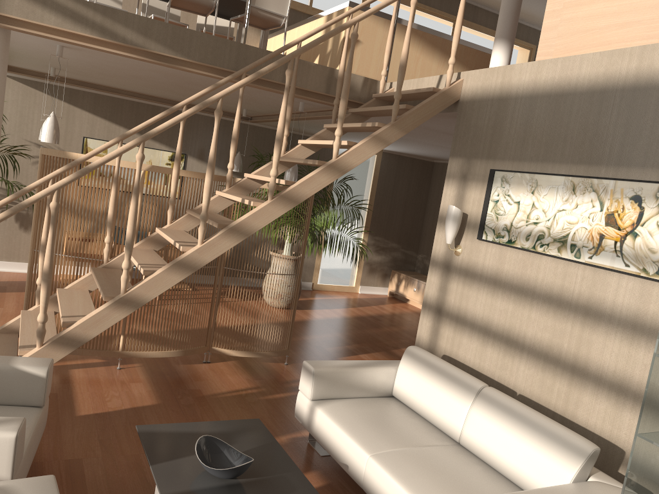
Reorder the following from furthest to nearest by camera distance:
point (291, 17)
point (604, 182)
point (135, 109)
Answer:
point (291, 17)
point (135, 109)
point (604, 182)

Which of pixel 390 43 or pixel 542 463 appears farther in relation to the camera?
pixel 390 43

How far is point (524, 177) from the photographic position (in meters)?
3.62

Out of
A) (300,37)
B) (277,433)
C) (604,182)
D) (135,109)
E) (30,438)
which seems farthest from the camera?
(135,109)

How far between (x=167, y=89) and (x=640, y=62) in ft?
16.5

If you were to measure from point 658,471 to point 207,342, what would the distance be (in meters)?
3.60

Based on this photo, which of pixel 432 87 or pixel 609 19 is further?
pixel 432 87

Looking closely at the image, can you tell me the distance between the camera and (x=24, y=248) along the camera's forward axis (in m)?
7.18

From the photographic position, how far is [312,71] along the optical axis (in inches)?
190

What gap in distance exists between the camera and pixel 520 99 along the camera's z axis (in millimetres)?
3726

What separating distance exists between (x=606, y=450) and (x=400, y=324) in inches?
188

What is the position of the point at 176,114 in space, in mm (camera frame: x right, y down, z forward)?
(-2073, -1794, 7740)

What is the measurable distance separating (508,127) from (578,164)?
2.16ft

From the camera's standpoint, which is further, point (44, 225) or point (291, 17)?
point (291, 17)

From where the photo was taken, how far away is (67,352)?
10.8ft

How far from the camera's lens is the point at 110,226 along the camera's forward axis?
4.18m

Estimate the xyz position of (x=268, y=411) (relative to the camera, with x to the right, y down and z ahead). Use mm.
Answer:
(-453, 1212, 4207)

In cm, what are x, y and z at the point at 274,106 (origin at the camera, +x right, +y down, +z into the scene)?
(-62, -159, 646)

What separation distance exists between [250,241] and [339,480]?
5.49m

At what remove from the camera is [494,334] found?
147 inches

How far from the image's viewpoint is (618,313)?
2988 millimetres

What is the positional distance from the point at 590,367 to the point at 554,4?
238 cm

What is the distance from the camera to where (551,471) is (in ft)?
8.81
